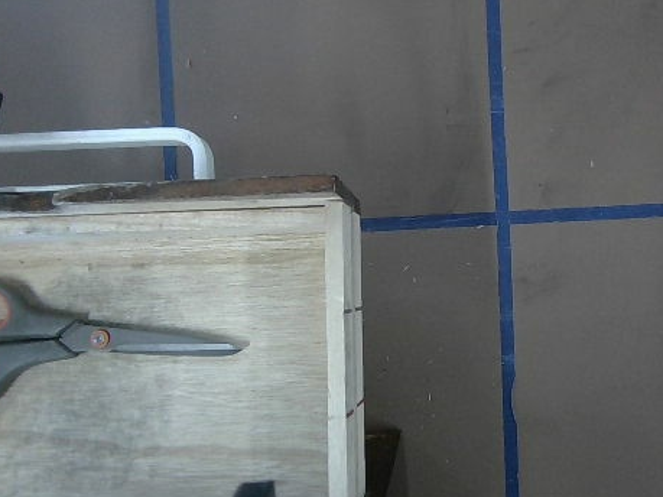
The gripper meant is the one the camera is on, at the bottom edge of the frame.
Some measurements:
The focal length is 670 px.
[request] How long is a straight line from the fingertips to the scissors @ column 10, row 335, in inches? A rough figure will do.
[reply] 13
